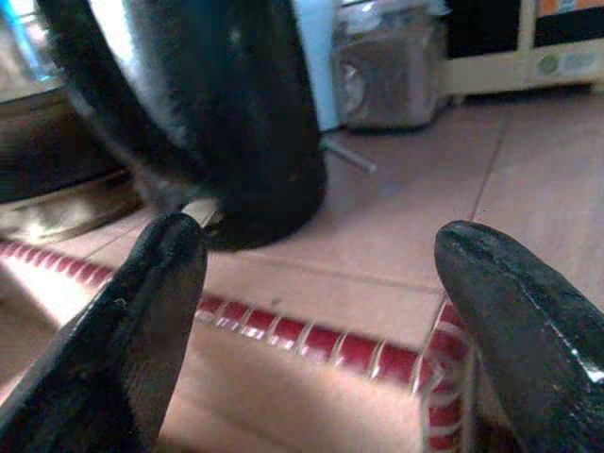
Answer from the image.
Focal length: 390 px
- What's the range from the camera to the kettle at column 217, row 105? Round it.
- 9 in
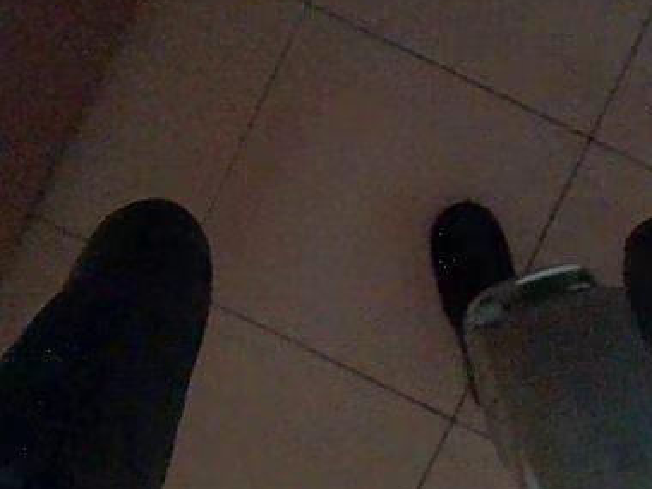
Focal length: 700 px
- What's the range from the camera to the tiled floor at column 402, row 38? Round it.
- 24 in
